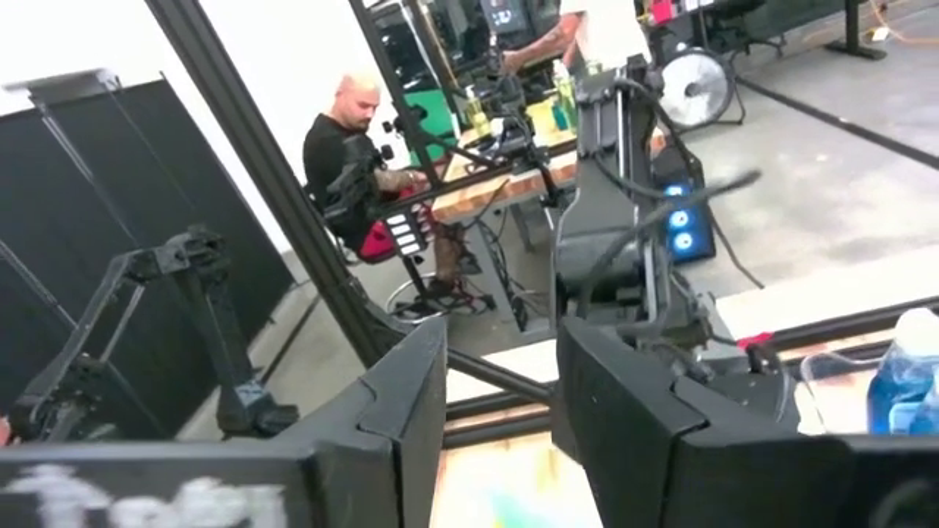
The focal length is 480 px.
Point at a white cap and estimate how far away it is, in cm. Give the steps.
Location: (917, 324)
Edges: (916, 308), (916, 355)
Size in the image = 355 - 308 = 47 px
True size ≈ 4.0 cm
Depth = focal length * true size / size in the image = 480 * 4.0 / 47 = 40.9 cm
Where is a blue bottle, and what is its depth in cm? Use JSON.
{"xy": [901, 383], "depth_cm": 40.3}
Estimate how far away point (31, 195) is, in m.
2.211
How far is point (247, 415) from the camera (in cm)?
65.1
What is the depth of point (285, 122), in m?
3.498
